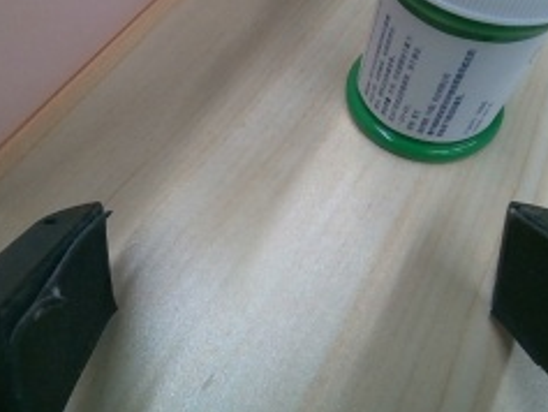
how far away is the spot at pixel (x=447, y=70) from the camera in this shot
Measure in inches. 3.8
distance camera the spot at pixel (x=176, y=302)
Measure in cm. 10.2
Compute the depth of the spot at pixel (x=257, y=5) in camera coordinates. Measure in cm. 14.4
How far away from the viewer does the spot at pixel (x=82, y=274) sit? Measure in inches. 3.0
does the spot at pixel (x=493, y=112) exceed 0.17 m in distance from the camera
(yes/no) no
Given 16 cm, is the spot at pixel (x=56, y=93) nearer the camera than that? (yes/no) yes
